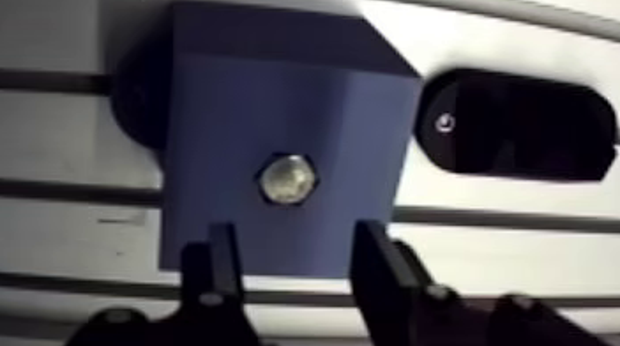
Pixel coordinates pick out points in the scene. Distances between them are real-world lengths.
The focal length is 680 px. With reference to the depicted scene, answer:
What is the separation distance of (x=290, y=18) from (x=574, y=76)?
14.0 cm

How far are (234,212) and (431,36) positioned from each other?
11.8 cm

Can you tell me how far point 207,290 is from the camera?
0.141 m

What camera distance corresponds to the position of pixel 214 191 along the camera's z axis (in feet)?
0.679

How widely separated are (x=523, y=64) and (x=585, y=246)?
11.4 centimetres

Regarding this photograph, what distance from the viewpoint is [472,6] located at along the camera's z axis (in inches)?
10.88

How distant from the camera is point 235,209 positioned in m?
0.211

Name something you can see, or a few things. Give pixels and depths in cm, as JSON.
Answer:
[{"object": "dark blue block", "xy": [226, 90], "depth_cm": 19.3}, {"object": "black oblong holder", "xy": [516, 126], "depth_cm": 26.1}]

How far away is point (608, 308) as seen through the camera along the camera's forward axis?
0.370 m

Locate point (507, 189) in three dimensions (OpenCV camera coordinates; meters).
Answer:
(0.095, 0.008, 0.315)

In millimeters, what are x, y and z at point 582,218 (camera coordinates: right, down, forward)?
(146, 23, 340)

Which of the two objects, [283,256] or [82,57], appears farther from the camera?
[82,57]

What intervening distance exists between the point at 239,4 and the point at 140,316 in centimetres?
15.5

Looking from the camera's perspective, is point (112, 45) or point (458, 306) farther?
point (112, 45)

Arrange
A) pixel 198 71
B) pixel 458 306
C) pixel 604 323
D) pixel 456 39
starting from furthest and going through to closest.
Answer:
pixel 604 323, pixel 456 39, pixel 198 71, pixel 458 306

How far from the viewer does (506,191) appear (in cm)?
31.5

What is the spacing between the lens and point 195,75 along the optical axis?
0.620 ft

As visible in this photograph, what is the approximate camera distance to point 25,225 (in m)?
0.279
